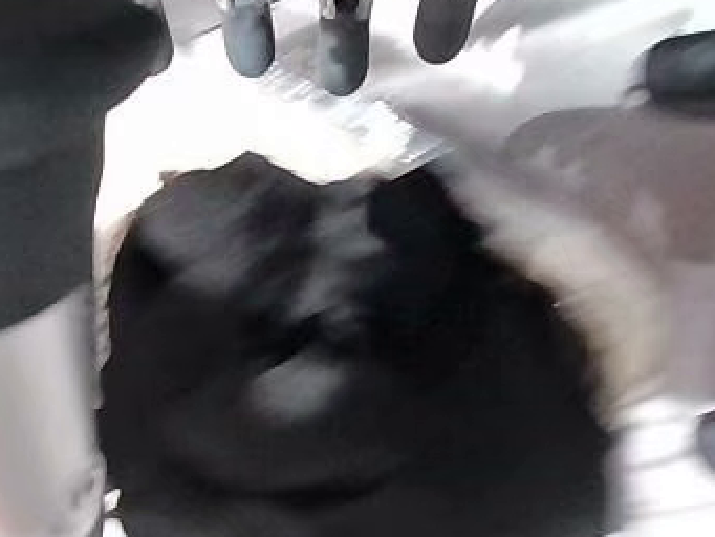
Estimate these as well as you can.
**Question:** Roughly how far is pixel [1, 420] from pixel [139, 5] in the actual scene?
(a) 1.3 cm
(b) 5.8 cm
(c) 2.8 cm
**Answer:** (b) 5.8 cm

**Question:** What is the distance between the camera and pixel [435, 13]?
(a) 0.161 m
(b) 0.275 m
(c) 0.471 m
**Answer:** (a) 0.161 m

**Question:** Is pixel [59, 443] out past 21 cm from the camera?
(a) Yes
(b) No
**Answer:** (b) No

